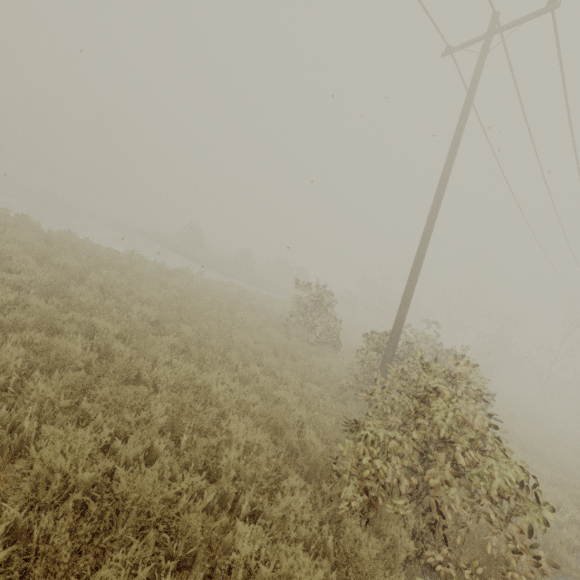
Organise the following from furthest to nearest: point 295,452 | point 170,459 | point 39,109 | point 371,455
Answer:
point 39,109
point 295,452
point 371,455
point 170,459

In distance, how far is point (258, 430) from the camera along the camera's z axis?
187 inches

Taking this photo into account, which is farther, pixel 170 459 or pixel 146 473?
pixel 170 459

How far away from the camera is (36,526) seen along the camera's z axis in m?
2.62

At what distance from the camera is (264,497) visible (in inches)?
162

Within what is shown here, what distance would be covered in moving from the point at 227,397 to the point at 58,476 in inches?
118

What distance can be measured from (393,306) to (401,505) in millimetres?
28156

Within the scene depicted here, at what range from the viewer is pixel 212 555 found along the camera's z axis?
10.8 ft

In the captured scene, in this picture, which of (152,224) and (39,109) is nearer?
(152,224)

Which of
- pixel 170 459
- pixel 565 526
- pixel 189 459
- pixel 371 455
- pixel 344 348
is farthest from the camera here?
pixel 344 348

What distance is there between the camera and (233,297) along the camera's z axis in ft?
48.2

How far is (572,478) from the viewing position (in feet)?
35.3

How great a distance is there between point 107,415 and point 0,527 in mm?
1560

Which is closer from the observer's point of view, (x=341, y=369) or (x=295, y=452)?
(x=295, y=452)

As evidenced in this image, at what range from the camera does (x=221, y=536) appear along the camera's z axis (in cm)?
353

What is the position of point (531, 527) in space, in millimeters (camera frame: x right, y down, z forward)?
(3055, 3009, 3668)

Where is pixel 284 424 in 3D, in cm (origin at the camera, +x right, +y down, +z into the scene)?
(-11, 259, 558)

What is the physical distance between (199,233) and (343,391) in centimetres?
2591

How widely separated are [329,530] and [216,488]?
1567 mm

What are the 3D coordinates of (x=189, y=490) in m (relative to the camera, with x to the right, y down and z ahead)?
(-1.33, 2.66, 3.84)

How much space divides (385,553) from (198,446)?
112 inches

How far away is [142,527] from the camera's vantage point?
3074 millimetres

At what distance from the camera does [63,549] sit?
2217mm
